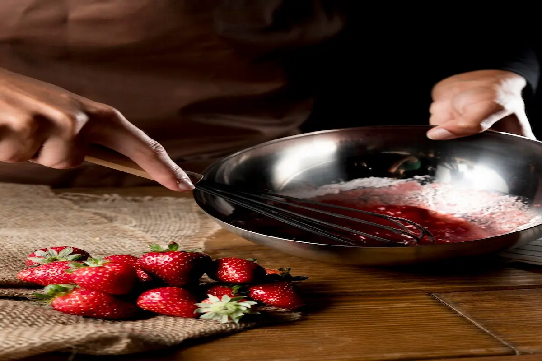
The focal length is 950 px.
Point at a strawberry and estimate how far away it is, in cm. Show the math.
Pixel: (86, 302)
Opposite edges: (34, 294), (138, 312)
Size in the image = √((138 − 34)² + (312 − 294)²) = 106 px
True size ≈ 6.5 cm
Depth = focal length × true size / size in the image = 950 × 6.5 / 106 = 58.3 cm
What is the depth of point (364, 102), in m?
1.058
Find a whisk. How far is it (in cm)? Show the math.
Pixel: (280, 211)
Opposite edges: (87, 157), (432, 241)
Size in the image = √((432 − 87)² + (241 − 157)²) = 355 px
True size ≈ 25.6 cm
Depth = focal length × true size / size in the image = 950 × 25.6 / 355 = 68.5 cm
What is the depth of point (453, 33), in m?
1.013
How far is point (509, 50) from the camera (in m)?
0.945
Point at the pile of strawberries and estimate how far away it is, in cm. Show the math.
Pixel: (158, 283)
Opposite edges: (17, 276), (297, 292)
Size in the image = √((297 − 17)² + (292 − 276)²) = 280 px
True size ≈ 17.9 cm
Depth = focal length × true size / size in the image = 950 × 17.9 / 280 = 60.7 cm
